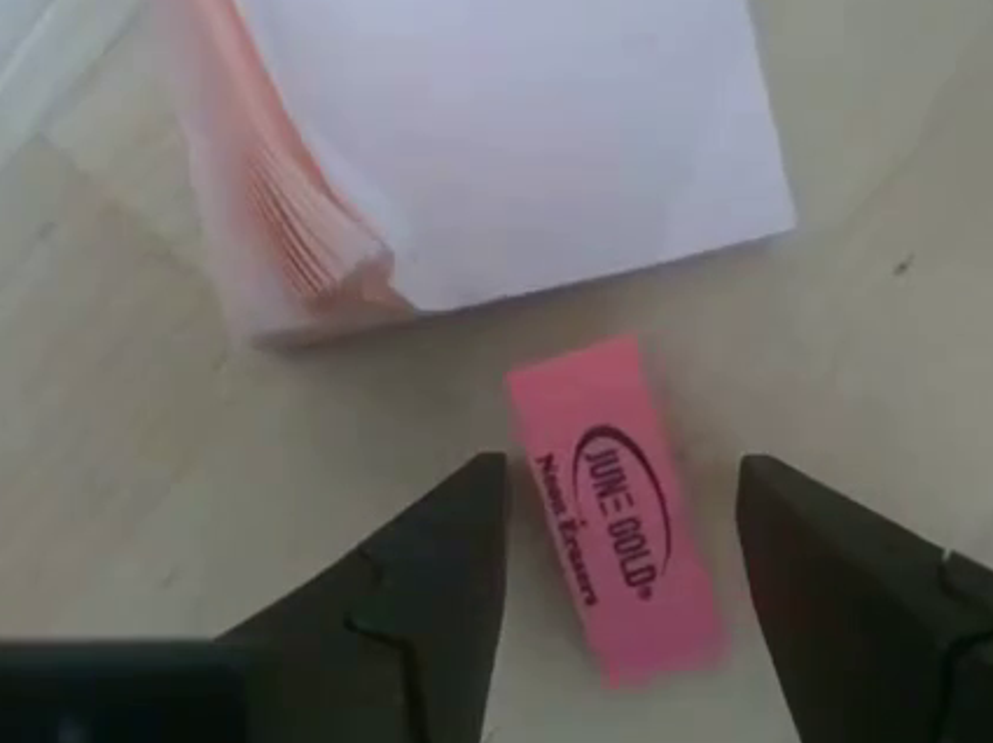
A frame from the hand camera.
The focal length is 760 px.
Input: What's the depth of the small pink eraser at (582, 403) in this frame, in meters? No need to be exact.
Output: Around 0.10 m.
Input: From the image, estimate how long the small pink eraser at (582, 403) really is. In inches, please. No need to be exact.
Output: Looks like 2 in.
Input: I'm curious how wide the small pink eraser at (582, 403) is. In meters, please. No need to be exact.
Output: Just about 0.02 m.
